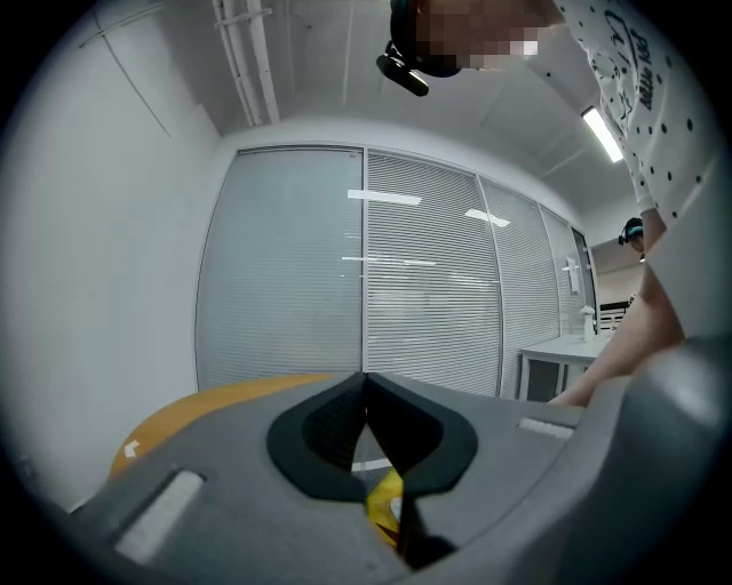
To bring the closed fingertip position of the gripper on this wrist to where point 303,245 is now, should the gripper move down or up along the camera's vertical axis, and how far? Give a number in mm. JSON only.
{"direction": "up", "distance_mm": 333}

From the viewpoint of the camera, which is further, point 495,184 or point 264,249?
point 495,184

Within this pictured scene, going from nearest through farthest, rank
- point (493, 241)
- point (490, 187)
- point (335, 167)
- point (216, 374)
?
point (216, 374) < point (335, 167) < point (493, 241) < point (490, 187)

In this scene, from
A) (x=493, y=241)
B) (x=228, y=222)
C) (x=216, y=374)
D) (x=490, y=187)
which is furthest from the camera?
(x=490, y=187)

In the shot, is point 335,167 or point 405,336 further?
point 335,167

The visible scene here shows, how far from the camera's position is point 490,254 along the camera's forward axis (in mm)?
1242

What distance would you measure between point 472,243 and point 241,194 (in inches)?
69.79

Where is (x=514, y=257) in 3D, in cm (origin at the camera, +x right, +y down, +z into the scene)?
(137.3, -30.4, 129.8)

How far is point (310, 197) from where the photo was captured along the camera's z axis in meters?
1.060

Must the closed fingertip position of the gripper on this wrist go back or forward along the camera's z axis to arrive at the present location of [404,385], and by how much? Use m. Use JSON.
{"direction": "back", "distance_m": 0.027}

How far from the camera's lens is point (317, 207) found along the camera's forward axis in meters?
1.058

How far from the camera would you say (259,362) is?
870mm

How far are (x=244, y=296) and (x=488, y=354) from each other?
1740mm

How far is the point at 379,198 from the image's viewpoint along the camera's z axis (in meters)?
1.131

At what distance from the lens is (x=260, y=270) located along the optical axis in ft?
3.096

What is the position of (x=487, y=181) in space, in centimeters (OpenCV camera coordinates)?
(127.2, -114.3, 140.1)

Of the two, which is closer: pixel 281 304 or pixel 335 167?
pixel 281 304

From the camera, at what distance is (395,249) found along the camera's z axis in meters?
1.092

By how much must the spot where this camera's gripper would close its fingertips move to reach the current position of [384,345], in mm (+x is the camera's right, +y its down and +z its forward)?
(106, 276, 887)

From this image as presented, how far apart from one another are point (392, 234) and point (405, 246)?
11.3 centimetres

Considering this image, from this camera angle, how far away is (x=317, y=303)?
0.975 m

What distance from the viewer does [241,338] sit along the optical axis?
87.1 centimetres

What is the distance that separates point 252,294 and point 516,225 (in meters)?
2.368

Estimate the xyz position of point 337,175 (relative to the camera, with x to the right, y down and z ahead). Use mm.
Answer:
(-202, -844, 1120)

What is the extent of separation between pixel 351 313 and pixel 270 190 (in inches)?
40.20

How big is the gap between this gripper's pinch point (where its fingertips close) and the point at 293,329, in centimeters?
94.0

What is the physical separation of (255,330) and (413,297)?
38.40 inches
